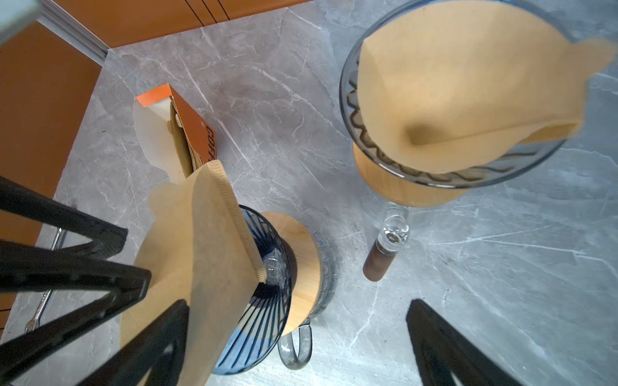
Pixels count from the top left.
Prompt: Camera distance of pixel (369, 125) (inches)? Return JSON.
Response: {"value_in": 4.7}

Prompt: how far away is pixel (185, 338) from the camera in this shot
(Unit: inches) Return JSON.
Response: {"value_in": 3.5}

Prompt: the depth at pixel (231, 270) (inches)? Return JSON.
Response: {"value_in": 4.8}

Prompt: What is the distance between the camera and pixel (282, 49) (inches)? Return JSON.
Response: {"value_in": 16.0}

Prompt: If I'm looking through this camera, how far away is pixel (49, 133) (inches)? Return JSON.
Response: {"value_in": 19.8}

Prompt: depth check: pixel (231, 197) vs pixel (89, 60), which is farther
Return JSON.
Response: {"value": "pixel (89, 60)"}

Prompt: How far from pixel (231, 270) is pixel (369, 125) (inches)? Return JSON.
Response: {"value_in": 4.2}

